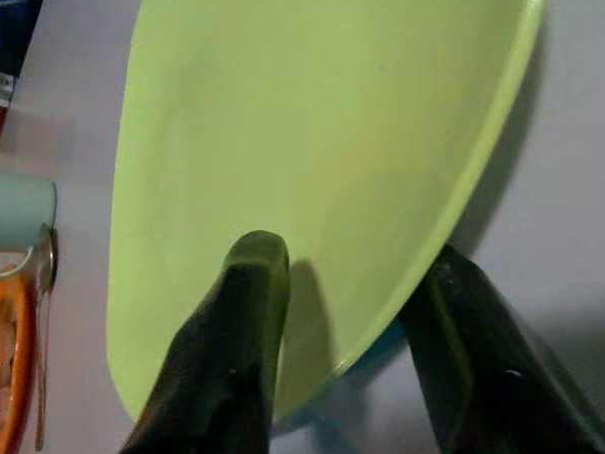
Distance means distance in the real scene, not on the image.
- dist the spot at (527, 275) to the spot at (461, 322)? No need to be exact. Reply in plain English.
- 0.03 m or so.
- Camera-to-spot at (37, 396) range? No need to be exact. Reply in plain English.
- Around 0.36 m.
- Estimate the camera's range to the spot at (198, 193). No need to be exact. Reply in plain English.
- 0.19 m from the camera.
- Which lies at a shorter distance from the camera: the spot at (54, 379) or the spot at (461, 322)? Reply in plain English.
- The spot at (461, 322) is the nearer one.
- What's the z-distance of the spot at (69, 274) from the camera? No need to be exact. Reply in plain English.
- About 0.35 m.
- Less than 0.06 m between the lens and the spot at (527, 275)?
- No.
